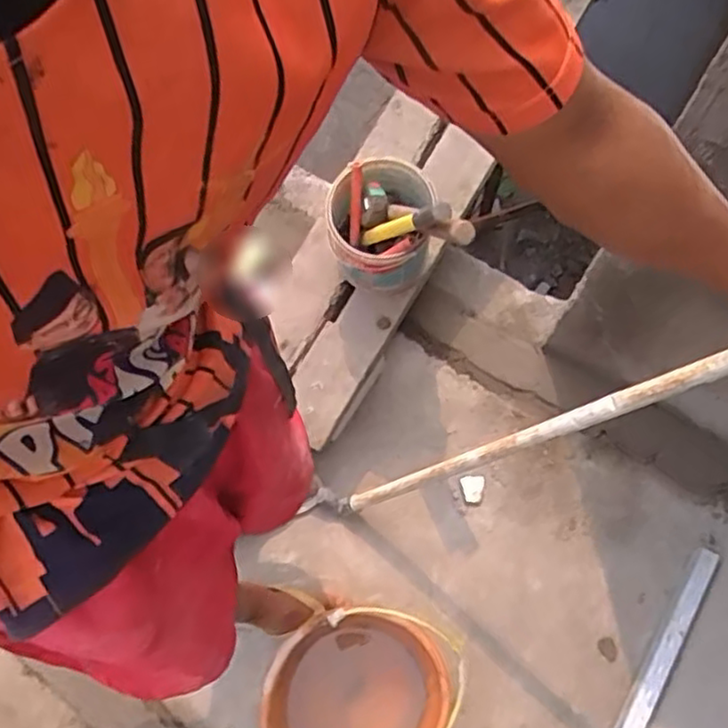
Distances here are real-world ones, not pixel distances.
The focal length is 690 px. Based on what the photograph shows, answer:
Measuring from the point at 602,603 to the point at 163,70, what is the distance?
1.275 meters

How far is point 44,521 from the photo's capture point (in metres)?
0.464

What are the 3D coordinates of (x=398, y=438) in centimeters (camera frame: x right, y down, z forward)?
(6.9, 14.9, 138.4)

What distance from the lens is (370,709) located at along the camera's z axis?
1.246 meters

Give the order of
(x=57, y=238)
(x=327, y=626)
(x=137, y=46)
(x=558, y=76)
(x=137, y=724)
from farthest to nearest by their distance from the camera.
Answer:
1. (x=137, y=724)
2. (x=327, y=626)
3. (x=558, y=76)
4. (x=57, y=238)
5. (x=137, y=46)

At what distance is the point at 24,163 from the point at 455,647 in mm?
984

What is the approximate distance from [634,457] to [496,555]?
332mm

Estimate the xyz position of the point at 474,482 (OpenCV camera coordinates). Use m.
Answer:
(0.220, 0.236, 1.368)

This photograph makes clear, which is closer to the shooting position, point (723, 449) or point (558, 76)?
point (558, 76)

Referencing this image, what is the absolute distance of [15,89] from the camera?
190mm

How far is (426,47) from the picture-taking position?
0.333m

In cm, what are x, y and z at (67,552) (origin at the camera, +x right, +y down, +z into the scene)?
(-20.5, 13.0, 47.7)

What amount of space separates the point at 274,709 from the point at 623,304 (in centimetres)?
86.1

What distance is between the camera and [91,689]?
120.7cm

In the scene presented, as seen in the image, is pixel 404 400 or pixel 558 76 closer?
pixel 558 76

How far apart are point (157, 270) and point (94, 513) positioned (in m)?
0.233

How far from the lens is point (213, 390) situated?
53.5 cm

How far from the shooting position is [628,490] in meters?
1.328

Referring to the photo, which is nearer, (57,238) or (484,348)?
(57,238)

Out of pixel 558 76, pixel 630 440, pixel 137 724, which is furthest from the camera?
pixel 630 440

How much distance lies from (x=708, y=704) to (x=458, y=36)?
1063mm

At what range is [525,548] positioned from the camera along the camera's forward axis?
131.9cm

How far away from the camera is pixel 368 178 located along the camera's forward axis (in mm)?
1192
